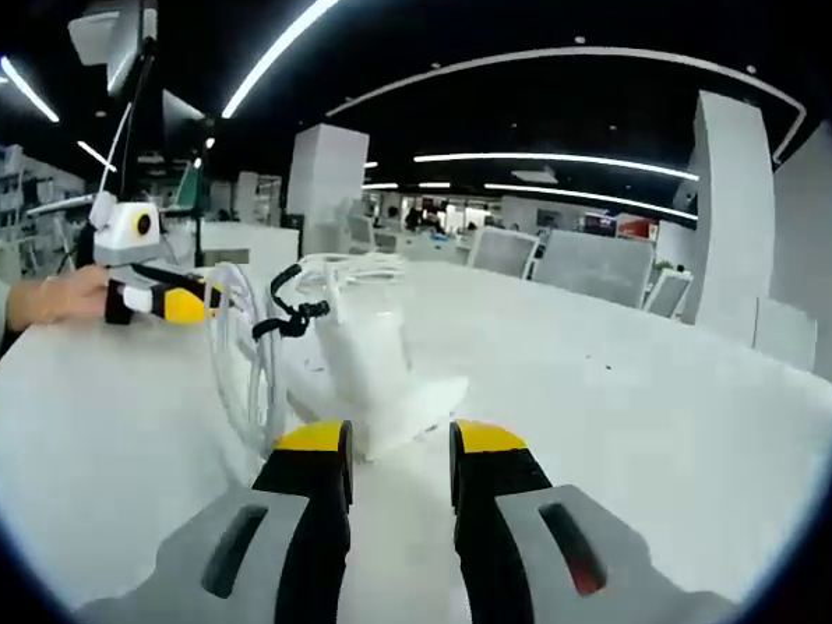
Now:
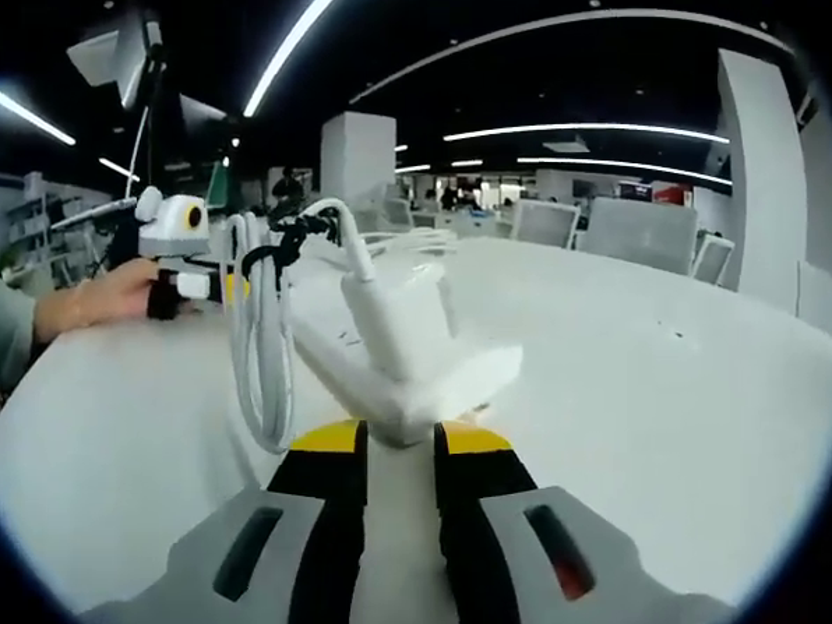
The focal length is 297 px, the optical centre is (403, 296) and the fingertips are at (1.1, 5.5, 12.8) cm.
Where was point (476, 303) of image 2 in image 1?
[429, 330]
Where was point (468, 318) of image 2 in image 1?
[421, 349]
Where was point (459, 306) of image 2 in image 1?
[413, 336]
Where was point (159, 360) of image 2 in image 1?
[121, 364]
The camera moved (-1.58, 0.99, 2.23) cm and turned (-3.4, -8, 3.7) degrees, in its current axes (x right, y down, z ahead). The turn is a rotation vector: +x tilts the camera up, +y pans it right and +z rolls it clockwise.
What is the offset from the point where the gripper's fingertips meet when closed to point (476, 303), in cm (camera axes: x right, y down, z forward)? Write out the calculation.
In image 1: (429, 330)
Lens distortion: too large to triangulate
Depth by eye: about 31.1 cm
Right of the camera: about 7.9 cm
Down from the camera: about 0.7 cm
Offset = (right, down, depth) - fingertips = (7.9, 0.7, 31.1) - (1.1, 5.5, 12.8) = (6.8, -4.8, 18.3) cm
Would closing now pinch that exact spot? no
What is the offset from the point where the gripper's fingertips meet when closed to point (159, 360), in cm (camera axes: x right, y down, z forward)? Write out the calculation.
In image 1: (121, 364)
Lens distortion: too large to triangulate
Depth by eye: about 16.4 cm
Right of the camera: about -18.4 cm
Down from the camera: about 4.9 cm
Offset = (right, down, depth) - fingertips = (-18.4, 4.9, 16.4) - (1.1, 5.5, 12.8) = (-19.5, -0.6, 3.6) cm
Would closing now pinch that exact spot? no
